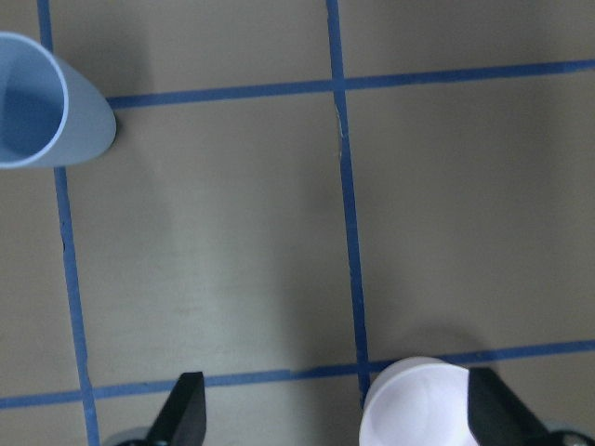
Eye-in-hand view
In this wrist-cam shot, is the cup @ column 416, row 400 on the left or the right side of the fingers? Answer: Right
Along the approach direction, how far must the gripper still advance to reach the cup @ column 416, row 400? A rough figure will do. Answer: About 8 inches
